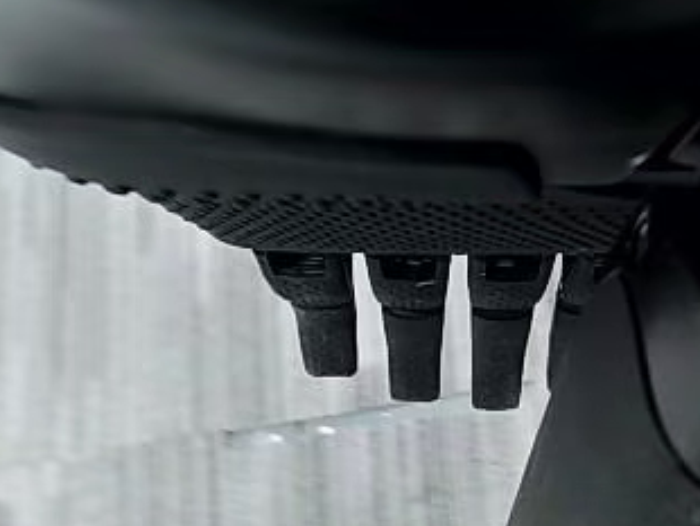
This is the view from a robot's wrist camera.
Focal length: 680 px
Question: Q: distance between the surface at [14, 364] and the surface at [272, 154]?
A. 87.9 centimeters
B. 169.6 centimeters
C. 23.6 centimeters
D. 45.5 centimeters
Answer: A

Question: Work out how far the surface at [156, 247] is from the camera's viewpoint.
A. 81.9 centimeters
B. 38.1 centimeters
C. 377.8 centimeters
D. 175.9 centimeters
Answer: A

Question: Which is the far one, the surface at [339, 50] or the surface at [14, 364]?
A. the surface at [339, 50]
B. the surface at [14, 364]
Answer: B

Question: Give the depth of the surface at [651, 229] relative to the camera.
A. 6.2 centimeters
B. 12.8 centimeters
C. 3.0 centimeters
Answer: A

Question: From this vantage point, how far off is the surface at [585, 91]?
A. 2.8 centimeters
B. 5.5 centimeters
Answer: B

